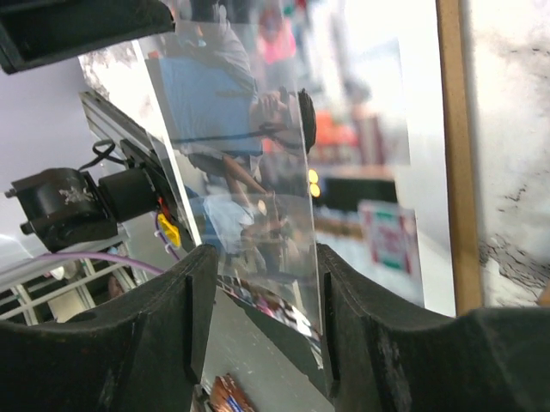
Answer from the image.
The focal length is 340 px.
Prompt: which is nearer, pixel (181, 190) or pixel (93, 284)
Response: Pixel (181, 190)

Prompt: Which of pixel (271, 264) and pixel (312, 215) is the camera farther from?
Response: Pixel (271, 264)

Prompt: Pick the farther one: pixel (256, 33) or pixel (453, 198).
Response: Pixel (256, 33)

Prompt: Compute the depth of pixel (412, 211) in camera coordinates. [millimeters]
Response: 158 millimeters

Prompt: Distance, pixel (181, 190) to pixel (256, 33)? [millimeters]
Response: 220 millimeters

